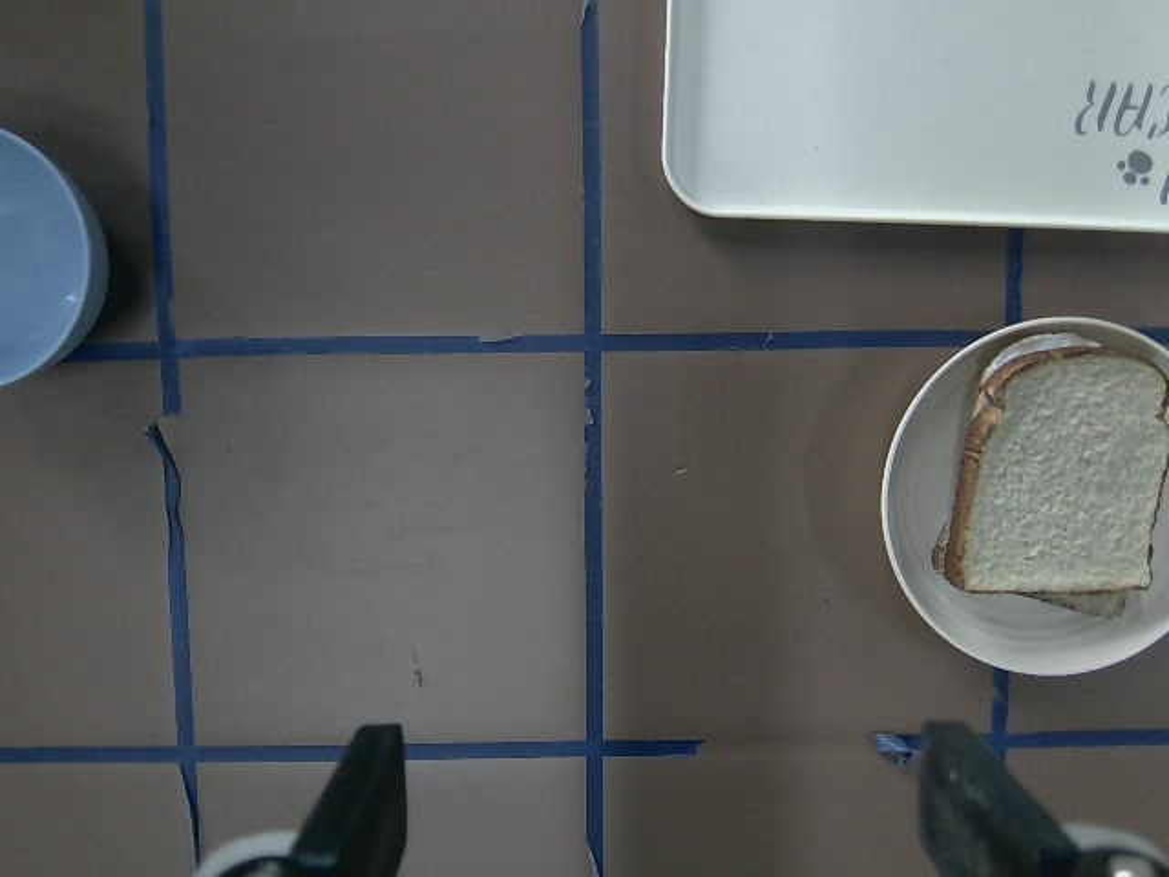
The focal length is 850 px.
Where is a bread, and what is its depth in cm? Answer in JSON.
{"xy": [1065, 452], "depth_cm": 44.3}
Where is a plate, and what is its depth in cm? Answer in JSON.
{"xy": [1020, 634], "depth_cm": 48.6}
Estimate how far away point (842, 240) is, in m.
0.478
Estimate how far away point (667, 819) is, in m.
0.504
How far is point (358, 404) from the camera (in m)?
0.482
